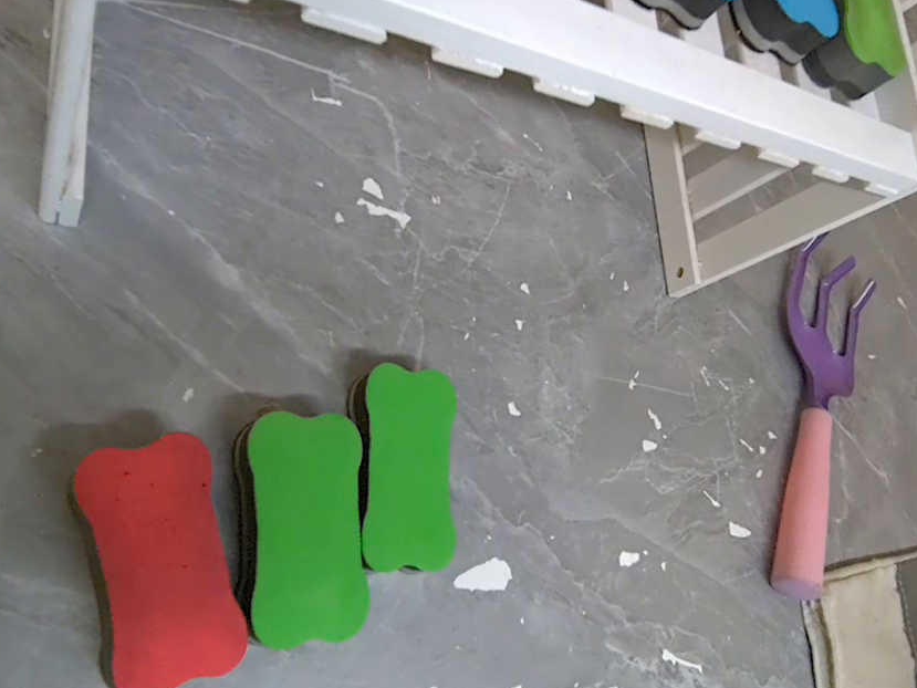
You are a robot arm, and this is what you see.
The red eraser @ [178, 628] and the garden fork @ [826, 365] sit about 37.9 cm from each other.
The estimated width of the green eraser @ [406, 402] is 3.1 cm.
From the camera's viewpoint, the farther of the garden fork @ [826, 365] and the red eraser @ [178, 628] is the garden fork.
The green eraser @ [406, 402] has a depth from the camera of 28.1 cm.
